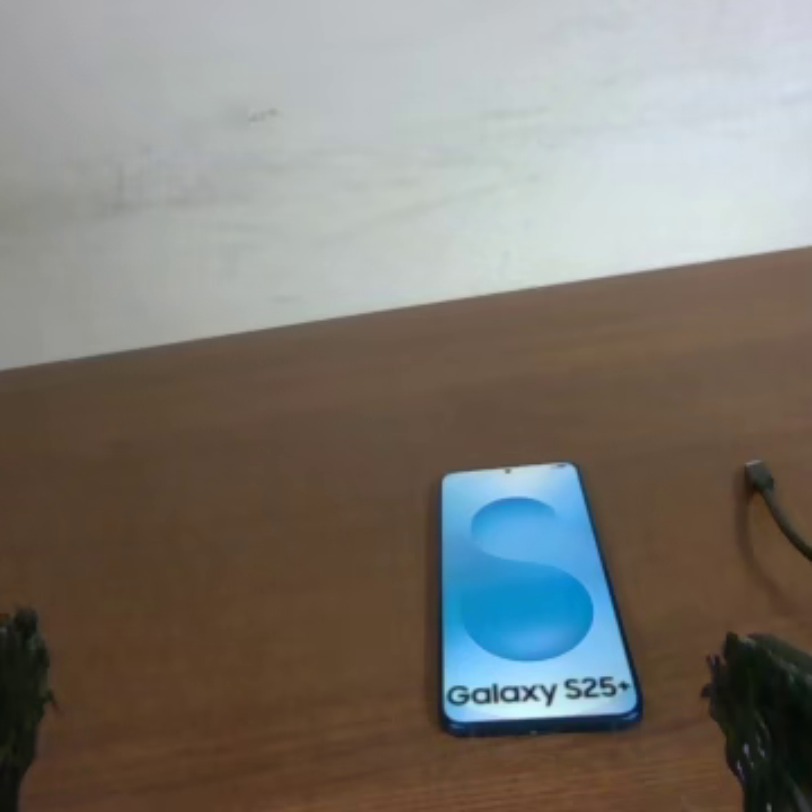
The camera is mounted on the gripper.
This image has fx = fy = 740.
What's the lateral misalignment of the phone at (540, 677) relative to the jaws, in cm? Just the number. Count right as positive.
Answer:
5.7
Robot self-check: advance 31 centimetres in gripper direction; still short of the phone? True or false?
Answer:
false
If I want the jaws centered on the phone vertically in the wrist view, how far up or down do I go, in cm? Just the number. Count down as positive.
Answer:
14.8
